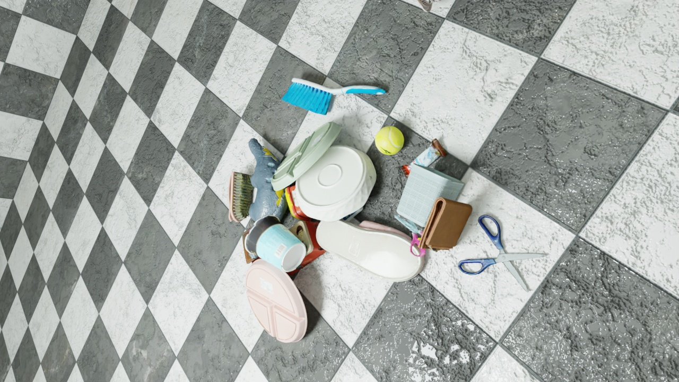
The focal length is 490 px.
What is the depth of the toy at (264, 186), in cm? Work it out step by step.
Opposite edges: (255, 138), (255, 222)
Physical size across the line of sight ≈ 22.6 cm
Apparent size = 222 − 138 = 84 px
Depth = focal length × physical size ÷ apparent size = 490 × 22.6 ÷ 84 = 131.8 cm
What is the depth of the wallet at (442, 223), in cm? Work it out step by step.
Opposite edges: (455, 201), (435, 250)
Physical size across the line of sight ≈ 10.4 cm
Apparent size = √((455 − 435)² + (250 − 201)²) = 53 px
Depth = focal length × physical size ÷ apparent size = 490 × 10.4 ÷ 53 = 96.2 cm
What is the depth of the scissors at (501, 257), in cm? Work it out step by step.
Opposite edges: (461, 260), (529, 291)
Physical size across the line of sight ≈ 14.5 cm
Apparent size = √((529 − 461)² + (291 − 260)²) = 75 px
Depth = focal length × physical size ÷ apparent size = 490 × 14.5 ÷ 75 = 94.7 cm
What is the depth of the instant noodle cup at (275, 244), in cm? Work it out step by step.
Opposite edges: (250, 228), (304, 258)
Physical size across the line of sight ≈ 14.7 cm
Apparent size = √((304 − 250)² + (258 − 228)²) = 62 px
Depth = focal length × physical size ÷ apparent size = 490 × 14.7 ÷ 62 = 116.2 cm
